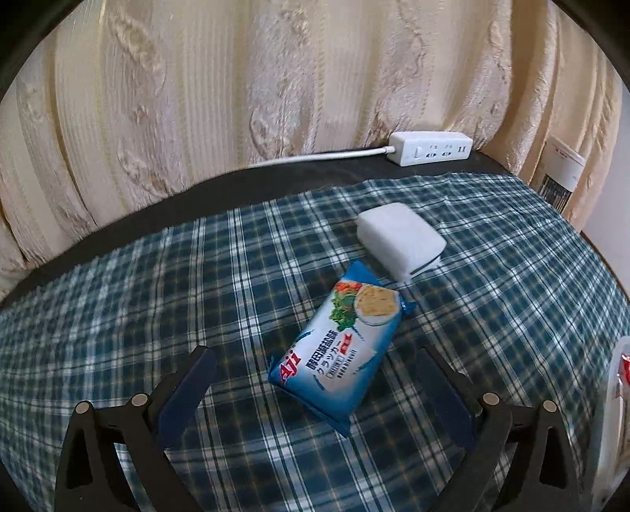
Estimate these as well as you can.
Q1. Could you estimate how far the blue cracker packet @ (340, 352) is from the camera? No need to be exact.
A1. I'd estimate 12 centimetres.

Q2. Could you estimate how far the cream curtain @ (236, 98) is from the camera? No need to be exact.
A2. I'd estimate 20 centimetres.

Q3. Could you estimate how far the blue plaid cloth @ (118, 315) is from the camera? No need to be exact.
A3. I'd estimate 16 centimetres.

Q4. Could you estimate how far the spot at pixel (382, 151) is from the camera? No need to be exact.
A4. I'd estimate 29 centimetres.

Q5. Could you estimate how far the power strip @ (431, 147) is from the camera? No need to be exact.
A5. I'd estimate 30 centimetres.

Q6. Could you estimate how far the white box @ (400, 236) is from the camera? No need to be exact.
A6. I'd estimate 17 centimetres.

